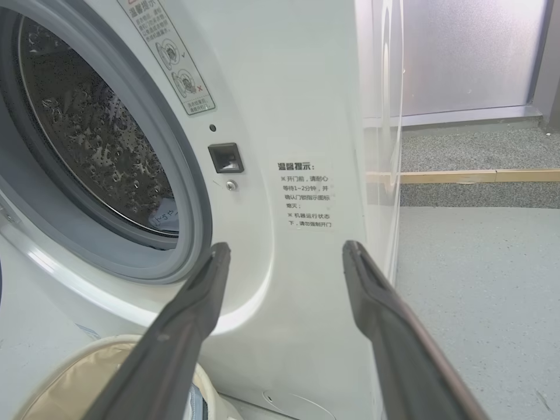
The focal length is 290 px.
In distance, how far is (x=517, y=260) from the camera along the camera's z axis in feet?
1.890

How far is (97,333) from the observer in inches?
20.39

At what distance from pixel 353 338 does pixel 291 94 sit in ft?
0.644

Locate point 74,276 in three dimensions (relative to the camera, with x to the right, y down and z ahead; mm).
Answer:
(-301, 97, 423)

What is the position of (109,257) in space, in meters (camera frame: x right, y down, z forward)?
(-0.218, 0.061, 0.372)

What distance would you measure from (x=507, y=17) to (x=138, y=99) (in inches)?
38.67

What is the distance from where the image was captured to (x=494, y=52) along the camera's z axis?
772mm

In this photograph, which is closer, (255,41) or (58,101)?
(255,41)

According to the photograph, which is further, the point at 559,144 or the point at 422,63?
the point at 422,63

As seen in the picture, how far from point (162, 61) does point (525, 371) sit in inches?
24.13

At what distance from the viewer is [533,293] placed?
51.4cm

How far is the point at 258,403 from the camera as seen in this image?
43.7 cm

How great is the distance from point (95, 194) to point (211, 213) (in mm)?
291

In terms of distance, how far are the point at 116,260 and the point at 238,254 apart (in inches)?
8.27

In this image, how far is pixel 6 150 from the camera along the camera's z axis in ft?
1.106

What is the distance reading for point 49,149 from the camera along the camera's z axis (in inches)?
15.33

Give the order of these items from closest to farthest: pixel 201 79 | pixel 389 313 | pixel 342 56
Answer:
pixel 389 313 < pixel 342 56 < pixel 201 79

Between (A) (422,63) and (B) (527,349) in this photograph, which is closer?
(B) (527,349)

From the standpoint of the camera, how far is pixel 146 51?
171mm

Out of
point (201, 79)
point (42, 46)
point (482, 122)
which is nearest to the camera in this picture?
point (201, 79)

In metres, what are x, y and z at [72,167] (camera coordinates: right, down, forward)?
(-0.301, -0.062, 0.418)

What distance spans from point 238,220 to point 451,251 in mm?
589

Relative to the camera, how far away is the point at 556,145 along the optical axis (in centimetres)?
69.1
